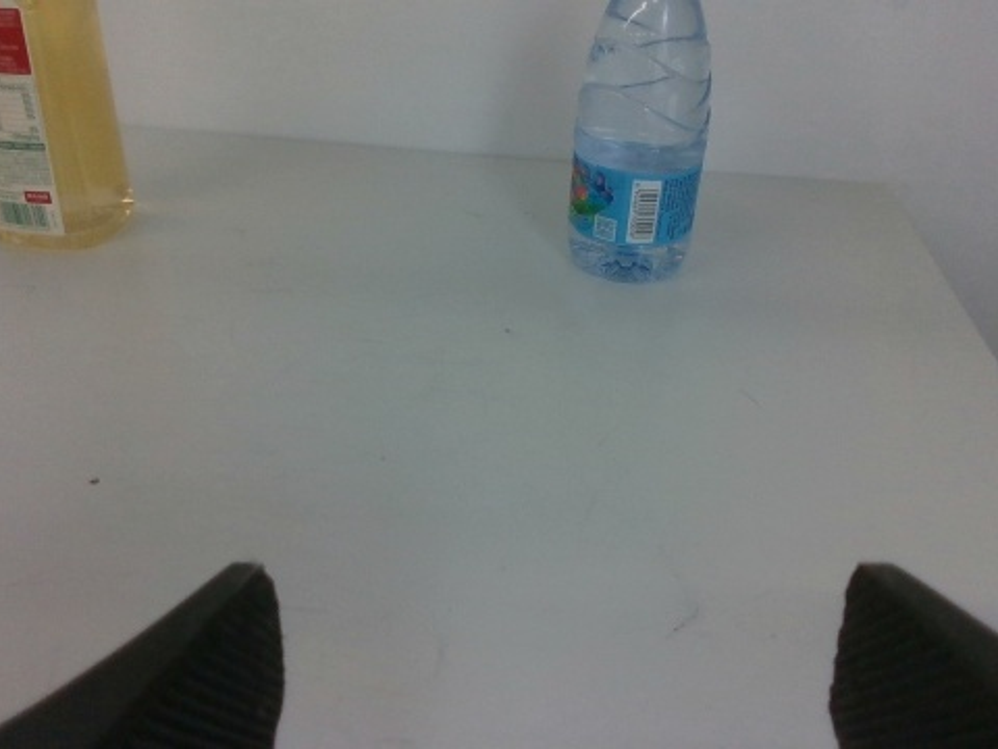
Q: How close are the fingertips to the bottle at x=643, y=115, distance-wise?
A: It measures 36.1 cm.
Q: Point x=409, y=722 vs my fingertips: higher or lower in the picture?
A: In the picture, point x=409, y=722 appears lower than the fingertips.
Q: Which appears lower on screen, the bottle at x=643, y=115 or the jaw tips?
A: In the frame, the jaw tips appear lower than the bottle at x=643, y=115.
